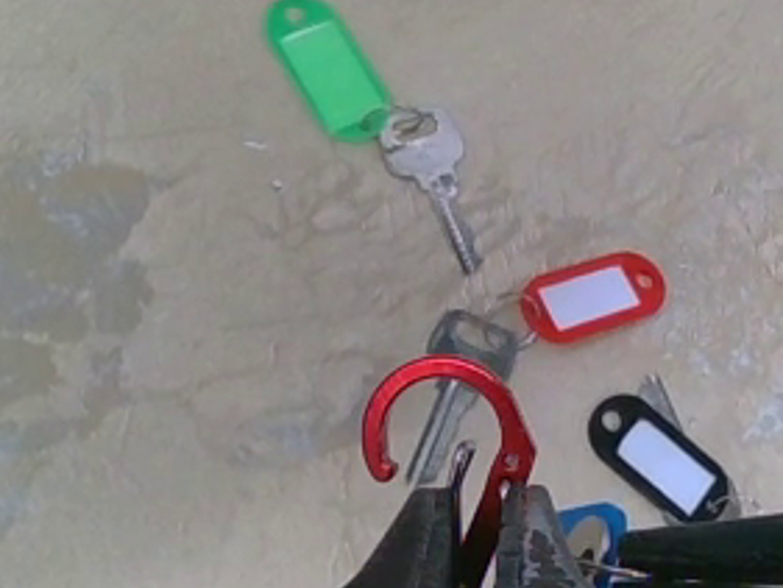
1. In a horizontally flipped copy of this photo, which side of the green-tagged key at (341, 84) would the red-tagged key at (589, 299) be on: left or right? Return JSON.
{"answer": "left"}
2. If the photo is flipped horizontally, on which side of the green-tagged key at (341, 84) would the black-rimmed tag at (636, 444) appear: left or right? Return JSON.
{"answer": "left"}
3. If the items were listed from top to bottom as they appear in the image, would the red-tagged key at (589, 299) come before the green-tagged key at (341, 84)? Return JSON.
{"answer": "no"}
